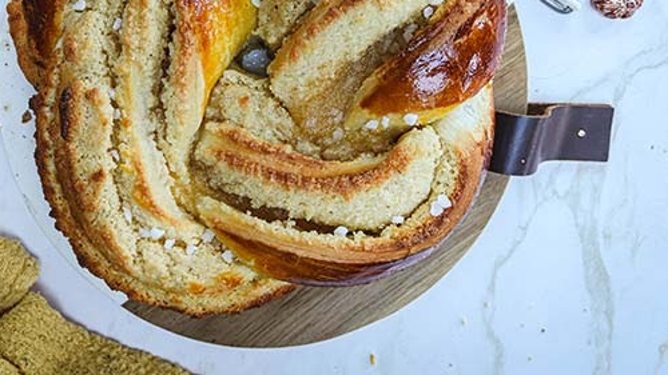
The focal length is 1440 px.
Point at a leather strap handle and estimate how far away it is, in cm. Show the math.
Location: (551, 136)
Endpoints: (493, 148), (611, 123)
Size in pixels = √((611 − 493)² + (148 − 123)²) = 121 px
Actual size ≈ 5.8 cm
Depth = focal length × actual size / size in pixels = 1440 × 5.8 / 121 = 69.0 cm
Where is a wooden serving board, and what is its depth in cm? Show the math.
Location: (369, 298)
Endpoints: (237, 346), (525, 110)
Size in pixels = √((525 − 237)² + (346 − 110)²) = 372 px
Actual size ≈ 18.3 cm
Depth = focal length × actual size / size in pixels = 1440 × 18.3 / 372 = 70.8 cm
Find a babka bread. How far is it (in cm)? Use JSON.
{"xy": [289, 120], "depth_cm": 64.1}
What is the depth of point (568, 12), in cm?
73.4
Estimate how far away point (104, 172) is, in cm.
61.8
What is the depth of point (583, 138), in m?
0.706
